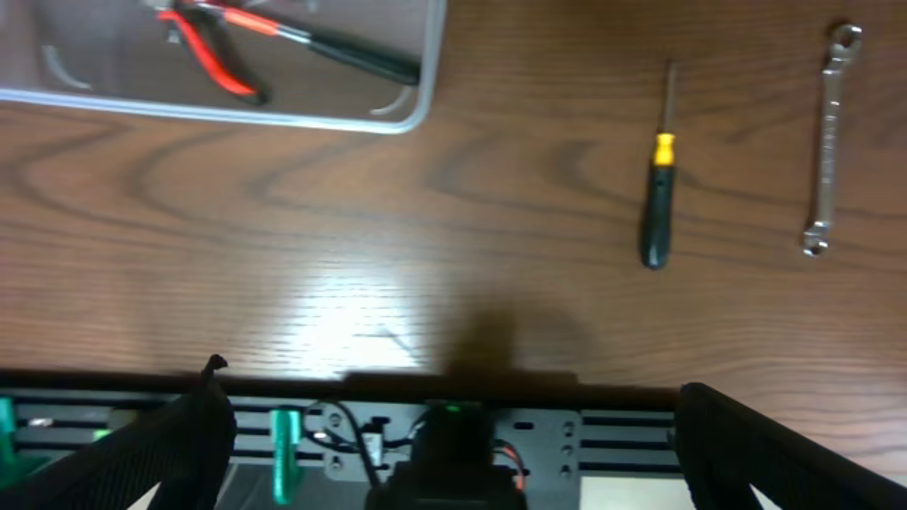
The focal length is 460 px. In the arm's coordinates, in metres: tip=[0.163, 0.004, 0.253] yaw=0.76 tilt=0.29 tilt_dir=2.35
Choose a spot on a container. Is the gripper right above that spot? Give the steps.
Container: at (92, 57)
Going straight down, the gripper lands at: (452, 250)
Offset right in the image ≈ -0.270 m
Offset up in the image ≈ 0.144 m
Image right, in the arm's axes = (cos(yaw), sin(yaw)) = (cos(0.76), sin(0.76)) = (0.725, 0.689)
Image up, in the arm's axes = (-sin(yaw), cos(yaw)) = (-0.689, 0.725)
Move = offset right × image right + offset up × image up = -0.270 × (0.725, 0.689) + 0.144 × (-0.689, 0.725) = (-0.295, -0.082) m
Goal = tip + move = (0.163, 0.004) + (-0.295, -0.082) = (-0.132, -0.078) m
Length of the move = √((-0.295)² + (-0.082)²) = 0.306 m
Lined up (within 0.02 m)? 0.306 ≥ 0.02, so no
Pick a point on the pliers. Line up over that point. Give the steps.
Pliers: at (213, 51)
Going straight down, the gripper lands at: (452, 250)
Offset right in the image ≈ -0.178 m
Offset up in the image ≈ 0.147 m
Image right, in the arm's axes = (cos(yaw), sin(yaw)) = (cos(0.76), sin(0.76)) = (0.725, 0.689)
Image up, in the arm's axes = (-sin(yaw), cos(yaw)) = (-0.689, 0.725)
Move = offset right × image right + offset up × image up = -0.178 × (0.725, 0.689) + 0.147 × (-0.689, 0.725) = (-0.230, -0.016) m
Goal = tip + move = (0.163, 0.004) + (-0.230, -0.016) = (-0.067, -0.012) m
Length of the move = √((-0.230)² + (-0.016)²) = 0.231 m
Lined up already (within 0.02 m)? 0.231 ≥ 0.02, so no
